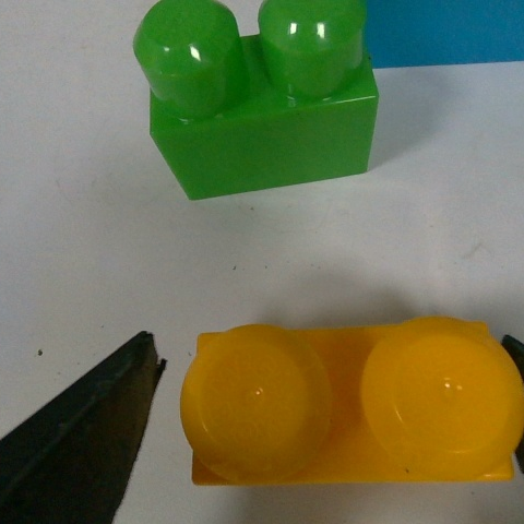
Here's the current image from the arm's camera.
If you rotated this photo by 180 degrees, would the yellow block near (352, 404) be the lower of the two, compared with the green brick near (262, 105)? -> no
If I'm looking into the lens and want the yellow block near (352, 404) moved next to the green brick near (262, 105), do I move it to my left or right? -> right
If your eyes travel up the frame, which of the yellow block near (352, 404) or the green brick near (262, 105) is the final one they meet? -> the green brick
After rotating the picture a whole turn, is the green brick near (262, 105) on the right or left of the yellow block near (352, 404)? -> left
